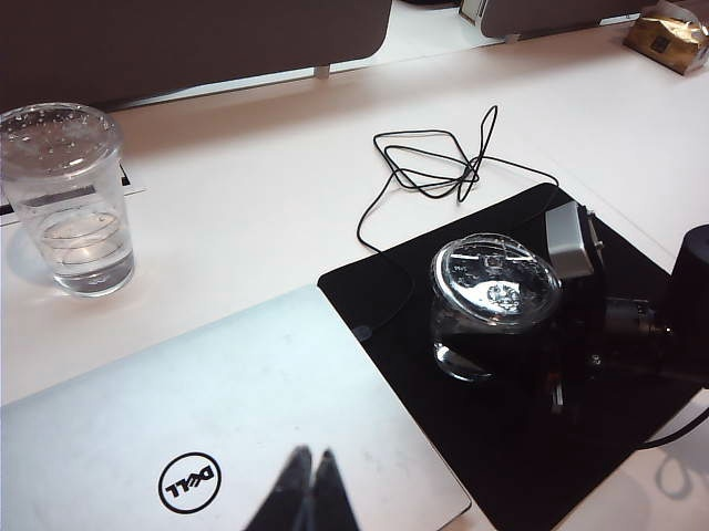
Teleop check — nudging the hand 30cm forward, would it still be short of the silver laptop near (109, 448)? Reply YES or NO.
NO.
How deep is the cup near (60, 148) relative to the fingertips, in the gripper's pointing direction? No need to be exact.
29cm.
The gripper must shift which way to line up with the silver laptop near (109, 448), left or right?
Left.
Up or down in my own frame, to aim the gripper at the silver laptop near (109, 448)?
Down.
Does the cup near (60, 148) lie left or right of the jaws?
Left.
